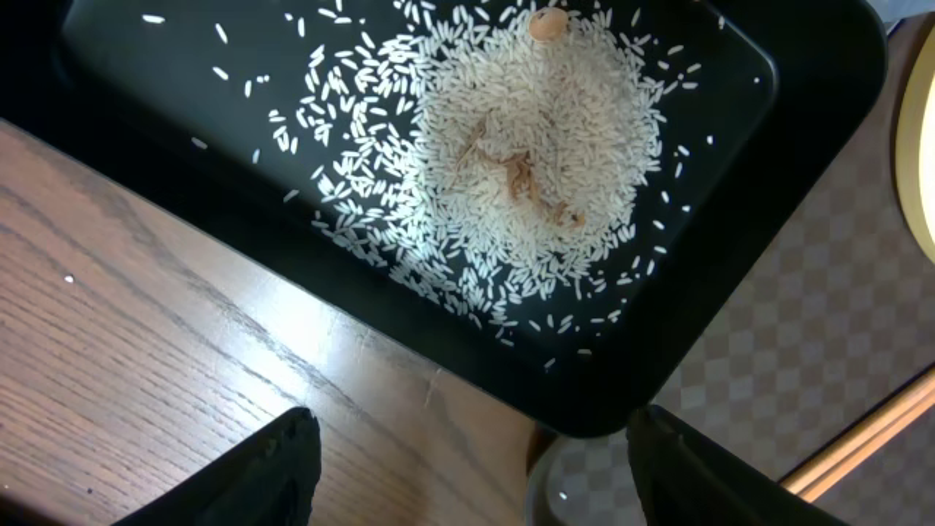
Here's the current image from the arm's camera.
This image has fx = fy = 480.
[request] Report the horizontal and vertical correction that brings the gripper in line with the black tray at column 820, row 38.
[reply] right: 133 mm / up: 71 mm
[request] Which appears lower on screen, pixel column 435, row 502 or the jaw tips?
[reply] pixel column 435, row 502
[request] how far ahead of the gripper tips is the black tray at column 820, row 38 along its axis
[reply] about 127 mm
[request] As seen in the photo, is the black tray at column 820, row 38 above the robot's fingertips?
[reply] yes
